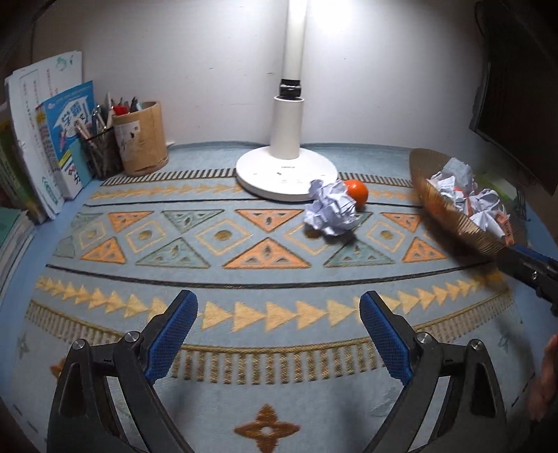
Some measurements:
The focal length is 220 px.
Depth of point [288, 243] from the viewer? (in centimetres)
23.2 cm.
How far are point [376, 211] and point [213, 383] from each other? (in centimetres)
My estimate is 28.7 cm.
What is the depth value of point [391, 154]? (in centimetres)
Depth: 40.1 cm.
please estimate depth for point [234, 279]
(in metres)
The camera is 0.196 m from point [234, 279].
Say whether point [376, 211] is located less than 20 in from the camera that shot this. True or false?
True.
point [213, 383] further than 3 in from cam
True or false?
True.
